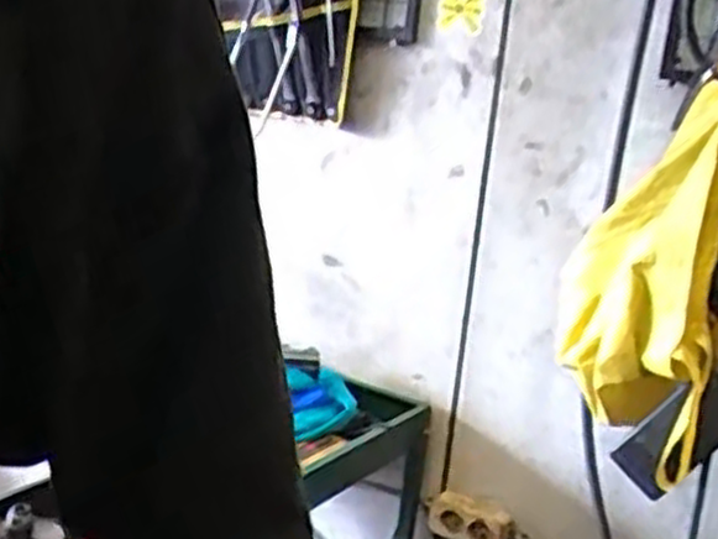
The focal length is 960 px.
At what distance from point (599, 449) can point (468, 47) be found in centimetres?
59.9

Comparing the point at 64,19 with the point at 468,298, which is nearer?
the point at 64,19

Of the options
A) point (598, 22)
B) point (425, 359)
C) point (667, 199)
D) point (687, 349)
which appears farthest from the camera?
point (425, 359)

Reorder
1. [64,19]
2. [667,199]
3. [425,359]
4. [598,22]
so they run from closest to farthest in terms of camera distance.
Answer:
[64,19], [667,199], [598,22], [425,359]

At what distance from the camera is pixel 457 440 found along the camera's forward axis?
1.435 m

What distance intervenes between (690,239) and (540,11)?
44.9cm

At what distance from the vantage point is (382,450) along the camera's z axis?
58.21 inches

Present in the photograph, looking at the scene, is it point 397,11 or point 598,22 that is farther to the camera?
point 397,11

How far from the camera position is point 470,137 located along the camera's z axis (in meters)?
1.408

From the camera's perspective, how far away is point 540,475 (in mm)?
1333

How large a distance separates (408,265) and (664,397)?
505mm

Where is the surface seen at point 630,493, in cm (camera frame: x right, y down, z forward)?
(34.2, 28.2, 121.3)

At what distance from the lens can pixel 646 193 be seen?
120.1 centimetres

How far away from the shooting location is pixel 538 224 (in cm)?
133.4

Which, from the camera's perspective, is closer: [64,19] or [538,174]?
[64,19]

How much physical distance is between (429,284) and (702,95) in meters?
0.473

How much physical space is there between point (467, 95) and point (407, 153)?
123mm

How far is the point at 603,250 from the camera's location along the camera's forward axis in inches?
48.52

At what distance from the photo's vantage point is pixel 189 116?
28.9 cm

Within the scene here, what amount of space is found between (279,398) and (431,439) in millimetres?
1110

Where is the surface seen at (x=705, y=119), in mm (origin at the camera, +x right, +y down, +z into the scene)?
(412, -179, 1149)

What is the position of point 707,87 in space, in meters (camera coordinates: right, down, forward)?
(0.416, -0.217, 1.152)

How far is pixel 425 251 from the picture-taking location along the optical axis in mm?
1433
